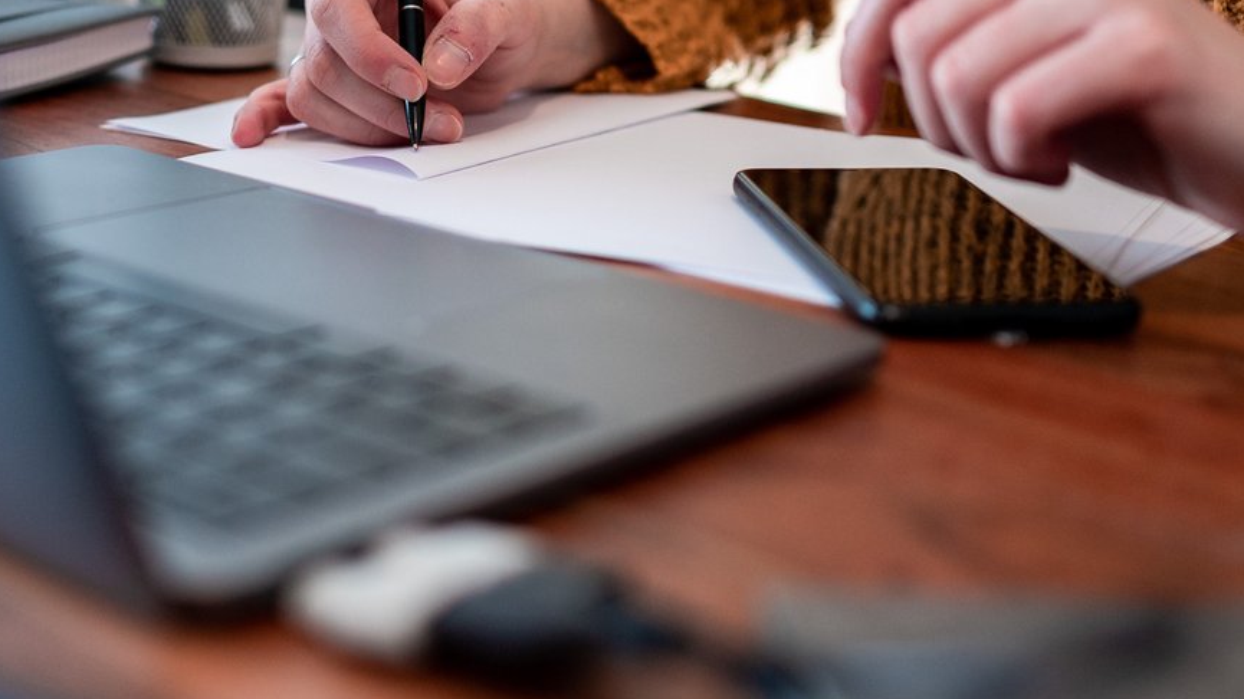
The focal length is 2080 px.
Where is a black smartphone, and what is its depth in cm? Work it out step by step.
Pixel: (932, 255)
Edge pixels: (738, 187), (1136, 322)
Size in pixels = √((1136 − 738)² + (322 − 187)²) = 420 px
Real size ≈ 11.9 cm
Depth = focal length × real size ÷ size in pixels = 2080 × 11.9 ÷ 420 = 58.9 cm
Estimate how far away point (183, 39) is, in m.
0.937
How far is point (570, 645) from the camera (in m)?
0.367
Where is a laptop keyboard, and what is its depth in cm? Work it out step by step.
Pixel: (263, 403)
Edge pixels: (63, 350), (570, 426)
Size in pixels = √((570 − 63)² + (426 − 350)²) = 513 px
Real size ≈ 11.1 cm
Depth = focal length × real size ÷ size in pixels = 2080 × 11.1 ÷ 513 = 45.0 cm
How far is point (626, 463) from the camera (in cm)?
44.7
